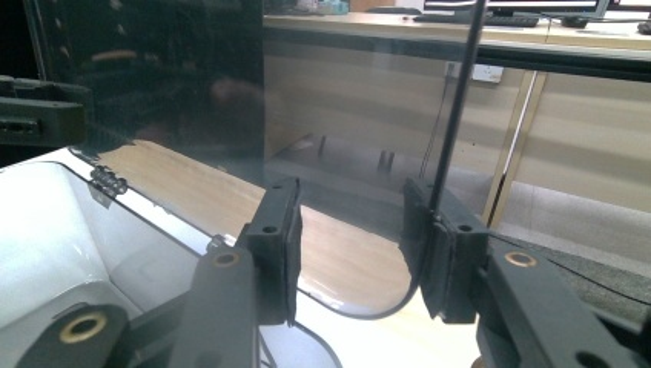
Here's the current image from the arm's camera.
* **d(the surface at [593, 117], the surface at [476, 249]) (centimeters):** 124
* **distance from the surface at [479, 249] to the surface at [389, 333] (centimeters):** 15
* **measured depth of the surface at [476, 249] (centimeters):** 7
